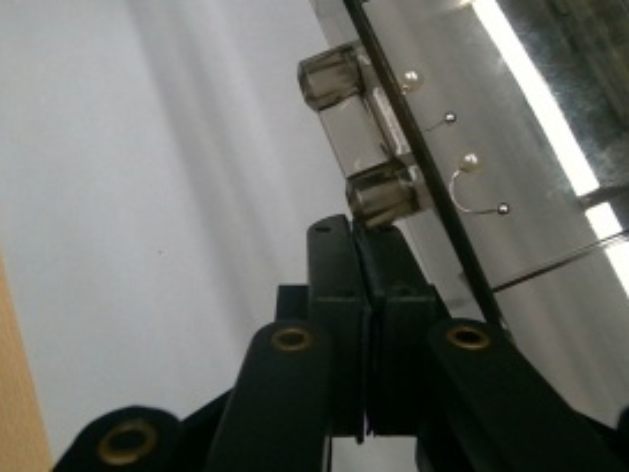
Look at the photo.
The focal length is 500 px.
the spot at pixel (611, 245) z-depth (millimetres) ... 172
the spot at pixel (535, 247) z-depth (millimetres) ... 174
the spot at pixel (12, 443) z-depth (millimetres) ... 173
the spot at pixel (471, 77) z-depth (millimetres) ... 186
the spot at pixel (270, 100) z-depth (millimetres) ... 183
